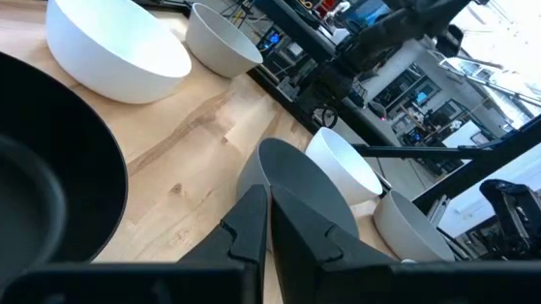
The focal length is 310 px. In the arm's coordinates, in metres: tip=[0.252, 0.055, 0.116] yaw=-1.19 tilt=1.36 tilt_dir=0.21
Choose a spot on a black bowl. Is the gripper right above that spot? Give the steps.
Black bowl: pixel (5, 179)
Going straight down, the gripper lands: below the image
Offset right in the image ≈ -0.093 m
Offset up in the image ≈ 0.075 m
Image right, in the arm's axes = (cos(yaw), sin(yaw)) = (cos(-1.19), sin(-1.19)) = (0.372, -0.928)
Image up, in the arm's axes = (-sin(yaw), cos(yaw)) = (0.928, 0.372)
Move = offset right · image right + offset up · image up = -0.093 · (0.372, -0.928) + 0.075 · (0.928, 0.372) = (0.035, 0.114) m
Goal = tip + move = (0.252, 0.055) + (0.035, 0.114) = (0.287, 0.169) m
Distance to move = √(0.035² + 0.114²) = 0.119 m
Lined up (within 0.02 m)? 0.119 ≥ 0.02, so no
